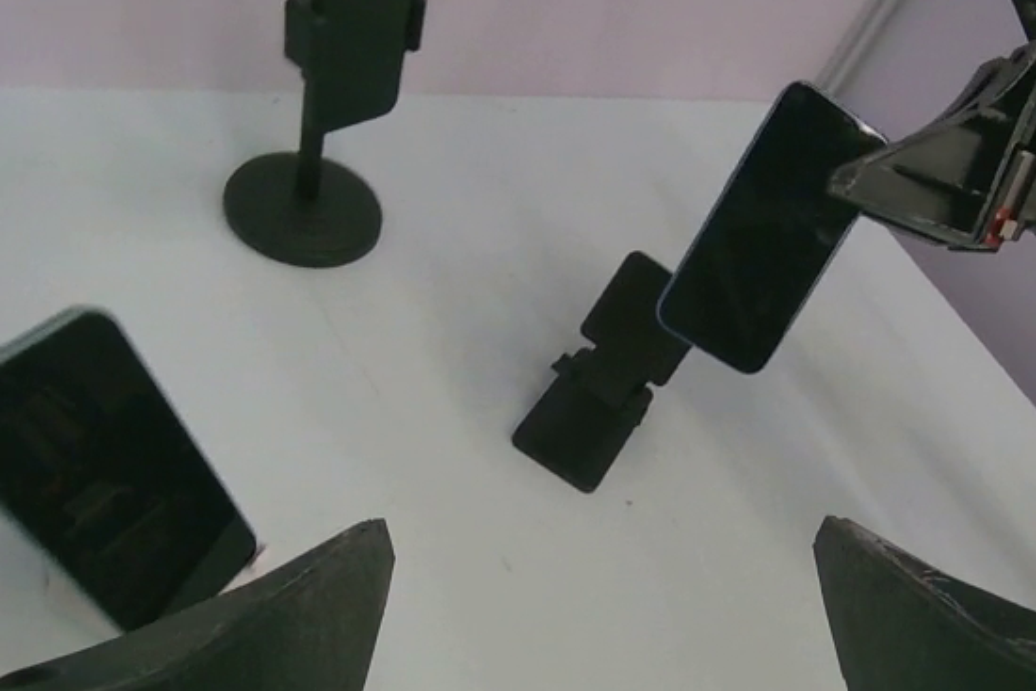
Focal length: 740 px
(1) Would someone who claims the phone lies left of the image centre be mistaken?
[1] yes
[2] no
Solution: 1
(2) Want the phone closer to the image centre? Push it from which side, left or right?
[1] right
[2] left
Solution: 1
